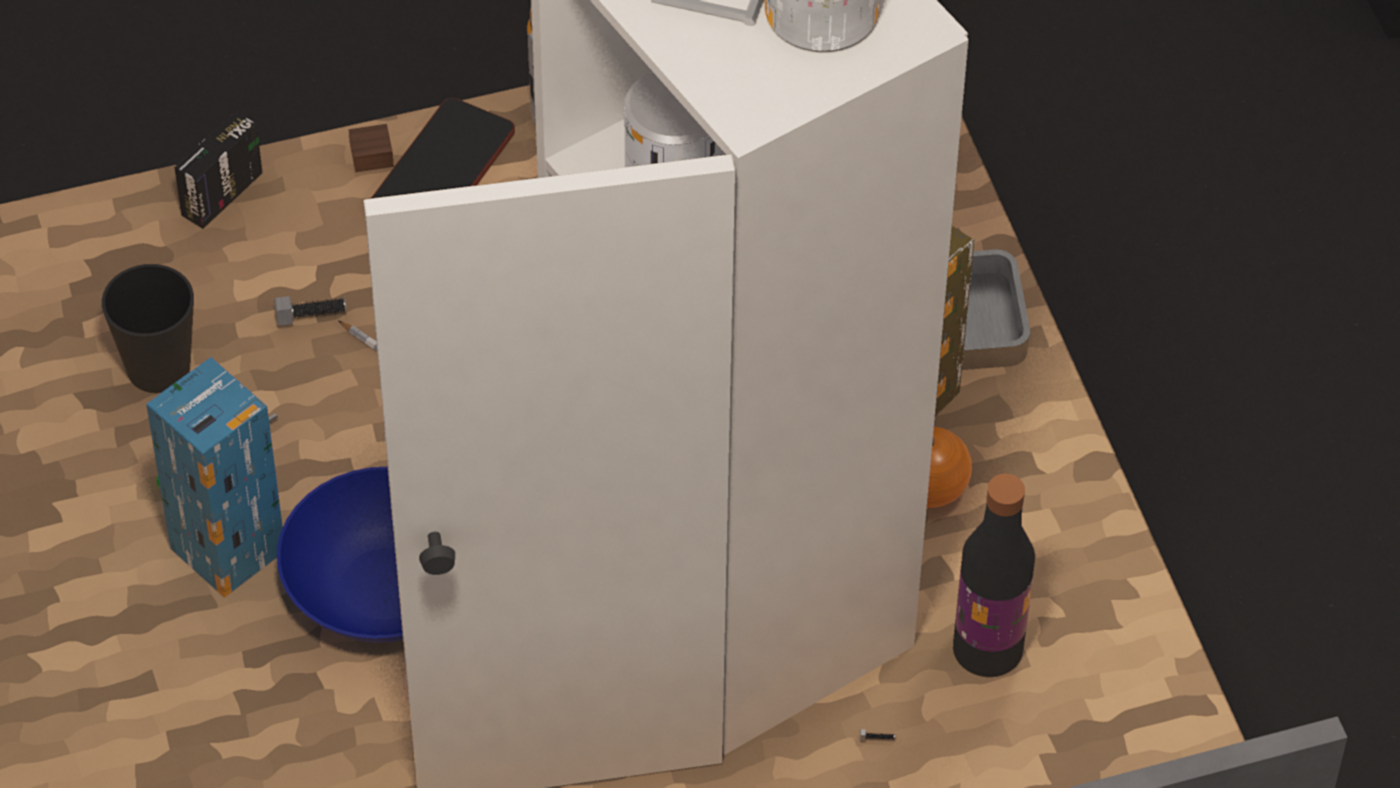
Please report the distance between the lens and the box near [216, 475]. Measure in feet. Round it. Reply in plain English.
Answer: Estimated at 11 ft.
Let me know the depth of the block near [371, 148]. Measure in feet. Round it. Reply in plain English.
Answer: Its depth is about 12 ft.
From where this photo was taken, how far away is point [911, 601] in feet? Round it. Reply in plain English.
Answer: Roughly 11 ft from the viewpoint.
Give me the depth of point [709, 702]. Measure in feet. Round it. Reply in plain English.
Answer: It's 11 ft away.
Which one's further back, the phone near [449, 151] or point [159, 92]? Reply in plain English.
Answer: Point [159, 92] is the more distant one.
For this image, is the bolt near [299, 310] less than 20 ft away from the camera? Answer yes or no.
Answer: Yes
